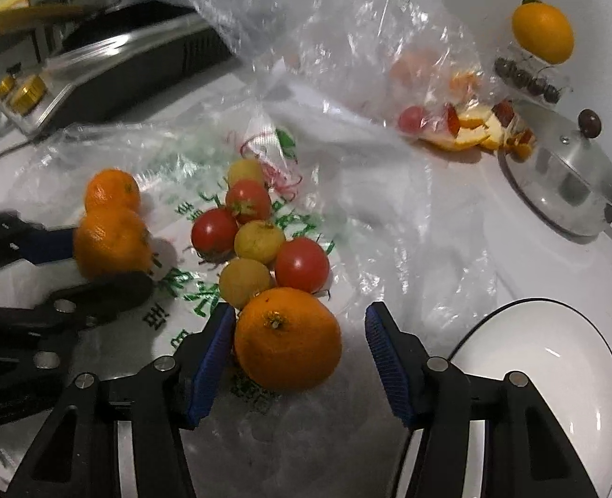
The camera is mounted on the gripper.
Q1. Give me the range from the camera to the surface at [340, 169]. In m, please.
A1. 0.173

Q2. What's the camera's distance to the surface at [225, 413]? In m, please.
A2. 0.114

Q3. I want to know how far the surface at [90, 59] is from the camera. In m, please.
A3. 0.190

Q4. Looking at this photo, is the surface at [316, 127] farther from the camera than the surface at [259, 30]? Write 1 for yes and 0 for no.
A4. 0

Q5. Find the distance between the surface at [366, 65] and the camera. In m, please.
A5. 0.193

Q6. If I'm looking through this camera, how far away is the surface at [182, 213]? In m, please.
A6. 0.179

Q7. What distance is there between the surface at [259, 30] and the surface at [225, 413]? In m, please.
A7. 0.328

